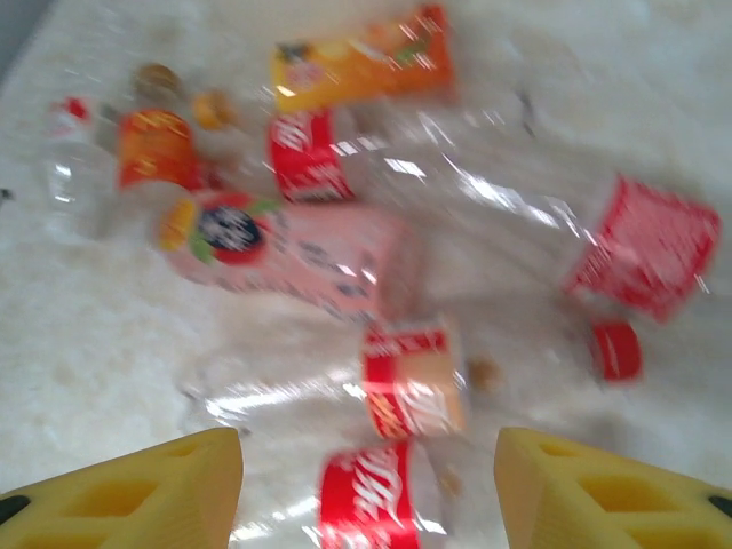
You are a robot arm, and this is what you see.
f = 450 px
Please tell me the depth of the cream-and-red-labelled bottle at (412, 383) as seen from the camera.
0.212 metres

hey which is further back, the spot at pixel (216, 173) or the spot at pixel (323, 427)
The spot at pixel (216, 173)

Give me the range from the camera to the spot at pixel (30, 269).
0.421 metres

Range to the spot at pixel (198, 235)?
0.276 metres

